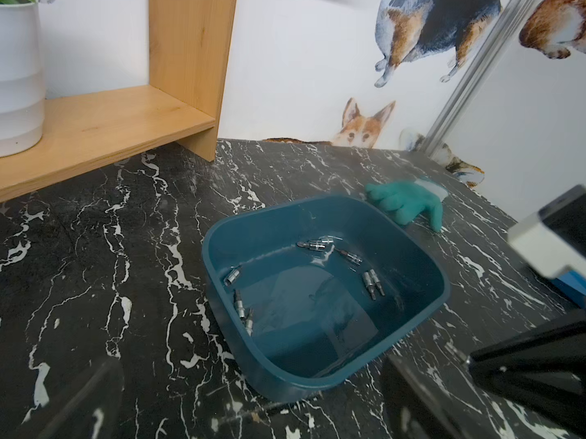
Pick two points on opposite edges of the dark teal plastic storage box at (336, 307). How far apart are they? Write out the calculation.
Physical size: about 16.7 cm
Edges: (284, 204), (365, 365)
Apparent size = sqrt((365 - 284)^2 + (365 - 204)^2) = 180 px
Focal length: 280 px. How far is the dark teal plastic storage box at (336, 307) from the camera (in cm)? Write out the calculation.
Distance = focal length * physical size / apparent size = 280 * 16.7 / 180 = 26.0 cm
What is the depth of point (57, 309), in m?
0.242
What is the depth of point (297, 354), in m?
0.257
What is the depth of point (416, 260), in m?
0.332
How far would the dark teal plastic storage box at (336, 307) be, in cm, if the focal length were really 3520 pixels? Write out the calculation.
Distance = focal length * physical size / apparent size = 3520 * 16.7 / 180 = 326.6 cm
